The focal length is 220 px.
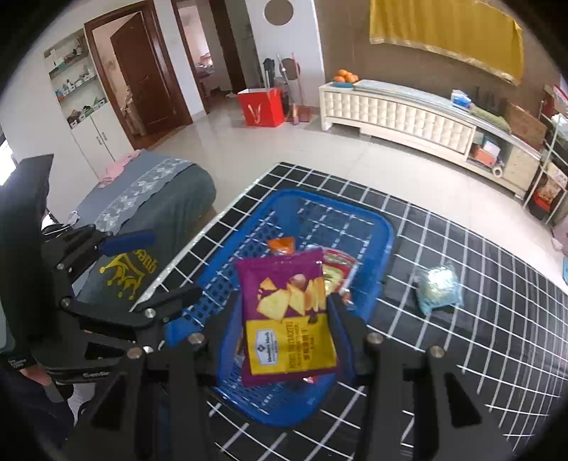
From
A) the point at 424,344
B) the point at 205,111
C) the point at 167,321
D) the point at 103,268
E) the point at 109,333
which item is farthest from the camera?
the point at 205,111

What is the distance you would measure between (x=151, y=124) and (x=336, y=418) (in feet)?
12.619

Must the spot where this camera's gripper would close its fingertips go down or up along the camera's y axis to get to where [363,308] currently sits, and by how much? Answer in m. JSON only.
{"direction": "down", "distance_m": 0.026}

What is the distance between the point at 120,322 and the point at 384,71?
1.965 meters

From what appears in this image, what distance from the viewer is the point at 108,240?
0.143 meters

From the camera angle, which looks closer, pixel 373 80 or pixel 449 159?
pixel 449 159

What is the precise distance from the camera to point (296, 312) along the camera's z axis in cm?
11.4

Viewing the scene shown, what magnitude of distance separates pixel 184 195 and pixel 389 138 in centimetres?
139.9

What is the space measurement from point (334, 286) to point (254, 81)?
11.674ft

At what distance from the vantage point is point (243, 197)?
0.511 meters

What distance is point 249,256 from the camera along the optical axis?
0.962 feet

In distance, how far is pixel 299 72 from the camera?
1551mm

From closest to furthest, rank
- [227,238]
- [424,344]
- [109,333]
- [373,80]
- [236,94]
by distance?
[109,333], [424,344], [227,238], [373,80], [236,94]

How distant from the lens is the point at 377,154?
1292 millimetres

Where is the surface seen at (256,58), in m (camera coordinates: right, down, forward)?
(-0.425, -2.711, 2.355)

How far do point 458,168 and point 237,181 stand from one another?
155.8 centimetres

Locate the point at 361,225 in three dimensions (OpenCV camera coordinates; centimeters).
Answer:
(10.0, -2.2, 27.4)

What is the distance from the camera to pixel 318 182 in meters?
0.503

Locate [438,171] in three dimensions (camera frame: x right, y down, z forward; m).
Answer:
(1.016, -0.464, 1.115)

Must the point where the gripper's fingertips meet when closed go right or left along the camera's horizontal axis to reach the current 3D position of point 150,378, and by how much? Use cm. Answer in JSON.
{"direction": "left", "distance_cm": 5.3}

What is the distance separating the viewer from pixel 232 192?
1.273 meters

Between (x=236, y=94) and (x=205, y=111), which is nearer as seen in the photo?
(x=205, y=111)

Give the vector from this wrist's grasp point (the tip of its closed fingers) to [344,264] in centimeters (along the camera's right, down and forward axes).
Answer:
(8.4, -0.3, 17.1)

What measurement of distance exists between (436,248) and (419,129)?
4.126 feet

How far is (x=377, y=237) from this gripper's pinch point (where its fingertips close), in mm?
179

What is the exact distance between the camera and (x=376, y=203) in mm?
436

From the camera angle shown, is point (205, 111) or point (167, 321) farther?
point (205, 111)
